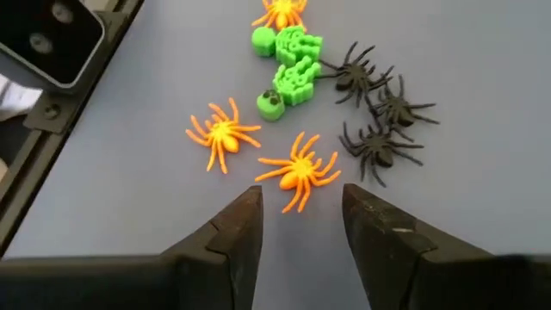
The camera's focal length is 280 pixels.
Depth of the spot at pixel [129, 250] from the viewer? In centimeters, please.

11.7 centimeters.

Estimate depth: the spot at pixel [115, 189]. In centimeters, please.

The camera is 12.8 centimeters from the spot at pixel [115, 189].

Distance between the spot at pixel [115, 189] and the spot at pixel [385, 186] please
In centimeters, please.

Approximately 11.9 centimeters.

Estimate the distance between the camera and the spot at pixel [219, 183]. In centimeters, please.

Depth: 12.3 centimeters.

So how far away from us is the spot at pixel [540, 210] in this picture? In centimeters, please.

About 10.5 centimeters from the camera.

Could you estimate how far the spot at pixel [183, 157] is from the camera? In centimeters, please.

Its depth is about 13.0 centimeters.

